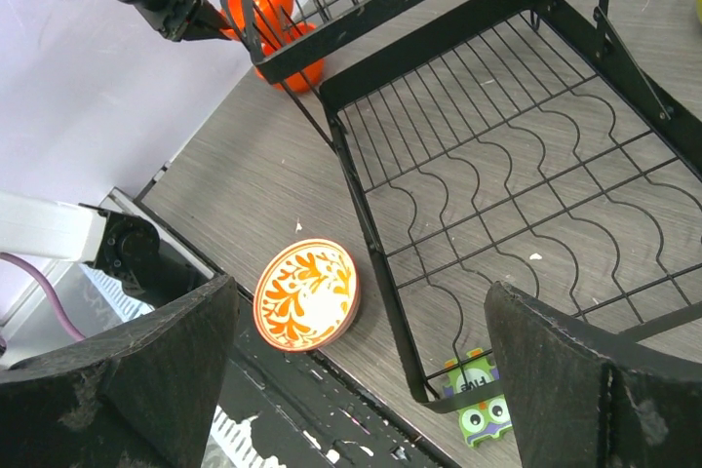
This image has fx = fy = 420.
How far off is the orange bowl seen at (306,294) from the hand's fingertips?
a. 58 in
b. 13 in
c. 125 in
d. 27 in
b

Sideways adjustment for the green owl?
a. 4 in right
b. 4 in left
a

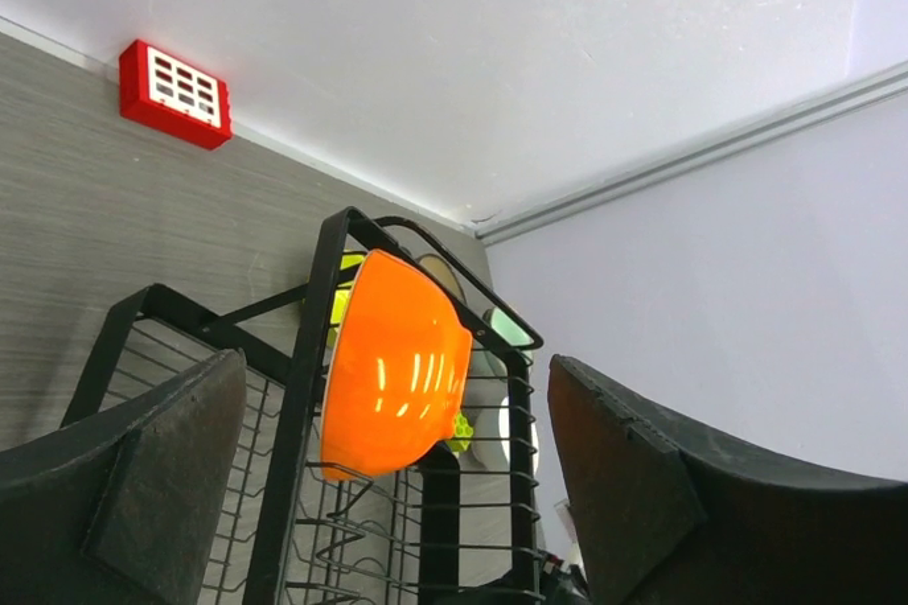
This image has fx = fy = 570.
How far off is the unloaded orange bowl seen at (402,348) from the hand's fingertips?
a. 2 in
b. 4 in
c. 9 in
b

